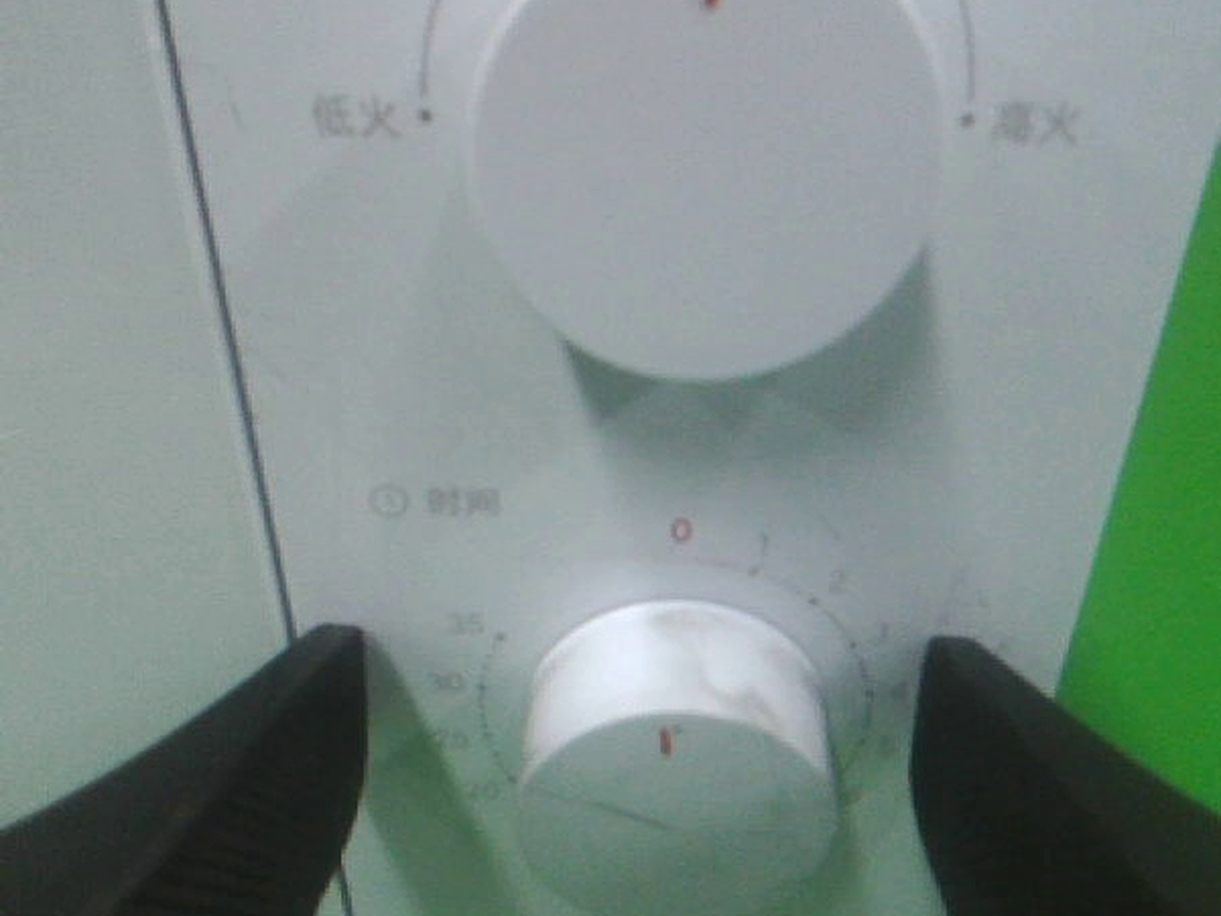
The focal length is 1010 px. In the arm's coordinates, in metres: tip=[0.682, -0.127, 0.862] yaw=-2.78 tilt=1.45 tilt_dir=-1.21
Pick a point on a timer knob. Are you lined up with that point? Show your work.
Timer knob: pixel (683, 752)
Going straight down, the gripper lands at: (652, 703)
Gap right in the picture ≈ 0.003 m
Gap up in the picture ≈ -0.012 m
Picture right, in the arm's axes = (cos(yaw), sin(yaw)) = (cos(-2.78), sin(-2.78)) = (-0.935, -0.354)
Picture up, in the arm's axes = (-sin(yaw), cos(yaw)) = (0.354, -0.935)
Move = gap right × picture right + gap up × picture up = 0.003 × (-0.935, -0.354) + (-0.012) × (0.354, -0.935) = (-0.007, 0.010) m
New position = tip + move = (0.682, -0.127) + (-0.007, 0.010) = (0.675, -0.117) m
Length of the move = √((-0.007)² + 0.010²) = 0.012 m
Lined up (within 0.02 m)? 0.012 < 0.02, so yes
